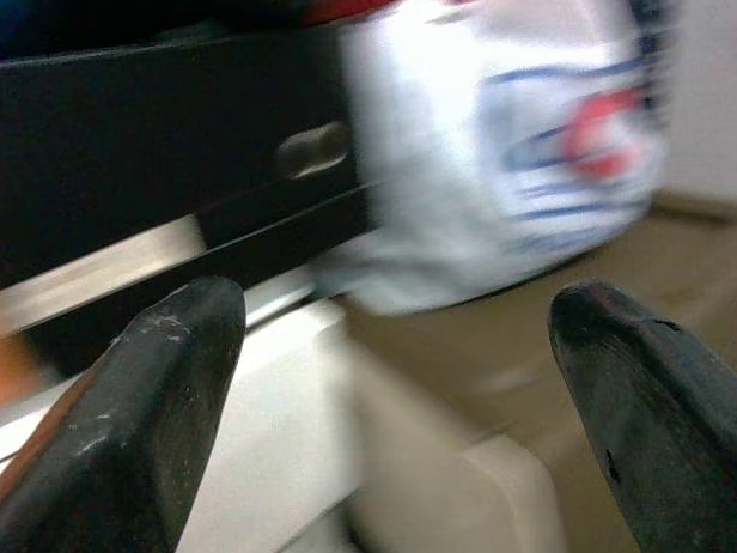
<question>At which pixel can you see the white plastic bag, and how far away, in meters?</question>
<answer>(509,144), 0.309 m</answer>
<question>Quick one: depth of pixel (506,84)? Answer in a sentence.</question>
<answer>From the viewpoint of this photo, pixel (506,84) is 0.305 m away.</answer>
